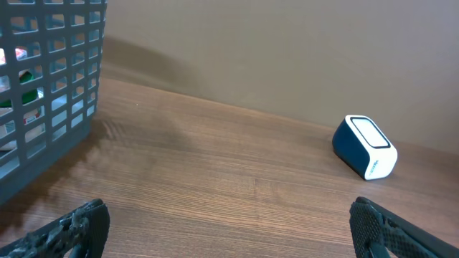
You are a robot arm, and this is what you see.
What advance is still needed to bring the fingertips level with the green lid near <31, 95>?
6.2 inches
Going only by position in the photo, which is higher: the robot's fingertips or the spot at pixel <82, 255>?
The robot's fingertips
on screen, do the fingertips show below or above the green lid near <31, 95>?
Below
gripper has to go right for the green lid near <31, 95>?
No
